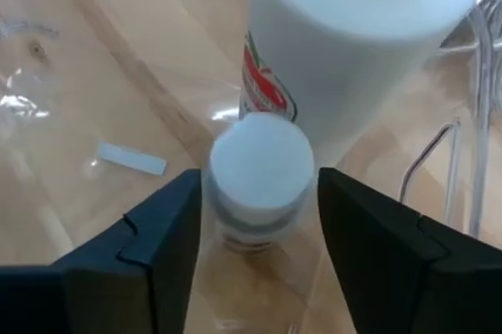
- If columns are counted from the image's right edge, is the small white-capped paint bottle at pixel [261, 184]'s column number minus the big white bottle at pixel [363, 20]'s negative or positive? Answer in JSON.
- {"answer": "positive"}
- If a divider were set up midway between the small white-capped paint bottle at pixel [261, 184] and the big white bottle at pixel [363, 20], which compartment would the small white-capped paint bottle at pixel [261, 184] end up in, from the camera's view: right or left? Answer in JSON.
- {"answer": "left"}
